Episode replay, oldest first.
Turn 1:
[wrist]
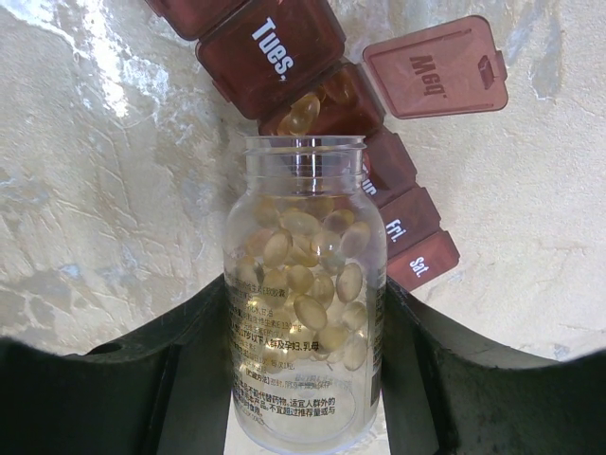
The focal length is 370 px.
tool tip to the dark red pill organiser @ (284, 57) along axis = 2.9 cm
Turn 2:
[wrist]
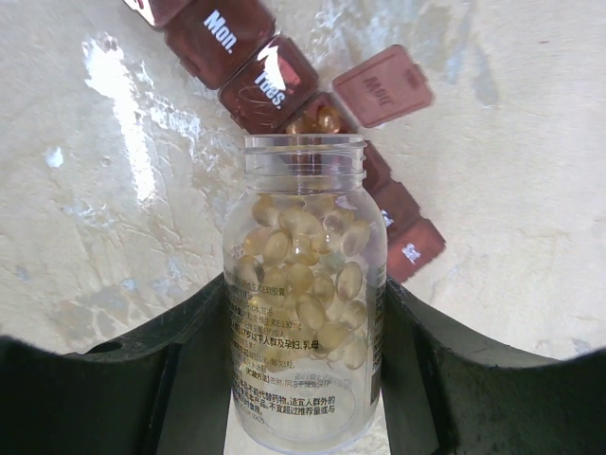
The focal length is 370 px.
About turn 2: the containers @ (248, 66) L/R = left
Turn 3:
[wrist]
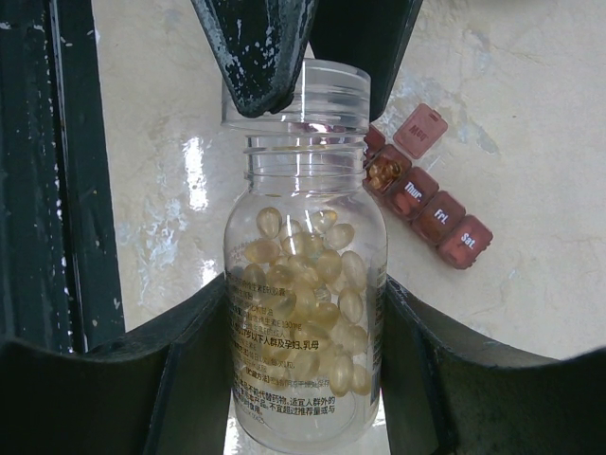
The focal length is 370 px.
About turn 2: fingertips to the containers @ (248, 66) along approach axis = 6.9 cm
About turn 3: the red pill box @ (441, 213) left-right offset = right: 10.5 cm
